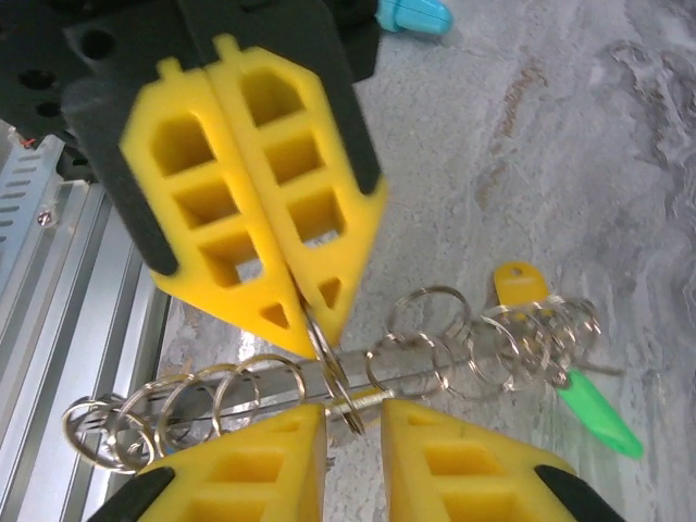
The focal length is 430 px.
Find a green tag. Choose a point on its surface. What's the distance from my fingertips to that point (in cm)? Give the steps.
Where the fingertips would meet: at (354, 422), depth ≈ 9.3 cm
Green tag: at (581, 396), depth ≈ 15.5 cm
Ahead = object depth − fingertip depth = 15.5 − 9.3 = 6.2 cm
Right of the fingertips ≈ 8.4 cm
Down from the fingertips ≈ 1.4 cm
Distance = √(ahead² + right² + down²) = √(6.2² + 8.4² + 1.4²) = 10.5 cm
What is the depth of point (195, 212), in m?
0.09
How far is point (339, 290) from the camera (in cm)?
9.1
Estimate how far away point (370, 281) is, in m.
0.21
